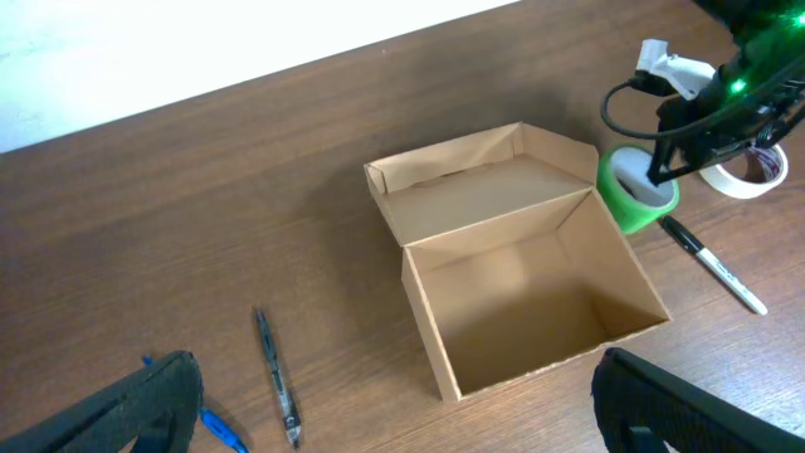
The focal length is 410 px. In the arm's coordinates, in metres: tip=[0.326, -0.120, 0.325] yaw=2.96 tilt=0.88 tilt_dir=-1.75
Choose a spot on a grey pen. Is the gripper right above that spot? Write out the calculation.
Grey pen: pixel (292, 422)
Spot straight below the gripper: (402, 401)
Gap right in the picture ≈ -0.104 m
Gap up in the picture ≈ -0.019 m
Picture right, in the arm's axes = (cos(yaw), sin(yaw)) = (cos(2.96), sin(2.96)) = (-0.984, 0.181)
Picture up, in the arm's axes = (-sin(yaw), cos(yaw)) = (-0.181, -0.984)
Move = gap right · picture right + gap up · picture up = -0.104 · (-0.984, 0.181) + (-0.019) · (-0.181, -0.984) = (0.106, 0.000) m
Target = tip + move = (0.326, -0.120) + (0.106, 0.000) = (0.432, -0.120) m
Distance to move = √(0.106² + 0.000²) = 0.106 m
Lined up (within 0.02 m)? 0.106 ≥ 0.02, so no
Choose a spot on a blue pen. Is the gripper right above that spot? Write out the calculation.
Blue pen: pixel (214, 423)
Spot straight below the gripper: (402, 401)
Gap right in the picture ≈ -0.178 m
Gap up in the picture ≈ -0.022 m
Picture right, in the arm's axes = (cos(yaw), sin(yaw)) = (cos(2.96), sin(2.96)) = (-0.984, 0.181)
Picture up, in the arm's axes = (-sin(yaw), cos(yaw)) = (-0.181, -0.984)
Move = gap right · picture right + gap up · picture up = -0.178 · (-0.984, 0.181) + (-0.022) · (-0.181, -0.984) = (0.179, -0.011) m
Target = tip + move = (0.326, -0.120) + (0.179, -0.011) = (0.505, -0.131) m
Distance to move = √(0.179² + (-0.011)²) = 0.179 m
Lined up (within 0.02 m)? 0.179 ≥ 0.02, so no
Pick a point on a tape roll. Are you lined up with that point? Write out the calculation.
Tape roll: pixel (638, 200)
Spot straight below the gripper: (402, 401)
Gap right in the picture ≈ 0.250 m
Gap up in the picture ≈ 0.198 m
Picture right, in the arm's axes = (cos(yaw), sin(yaw)) = (cos(2.96), sin(2.96)) = (-0.984, 0.181)
Picture up, in the arm's axes = (-sin(yaw), cos(yaw)) = (-0.181, -0.984)
Move = gap right · picture right + gap up · picture up = 0.250 · (-0.984, 0.181) + 0.198 · (-0.181, -0.984) = (-0.282, -0.150) m
Target = tip + move = (0.326, -0.120) + (-0.282, -0.150) = (0.044, -0.270) m
Distance to move = √((-0.282)² + (-0.150)²) = 0.319 m
Lined up (within 0.02 m)? 0.319 ≥ 0.02, so no
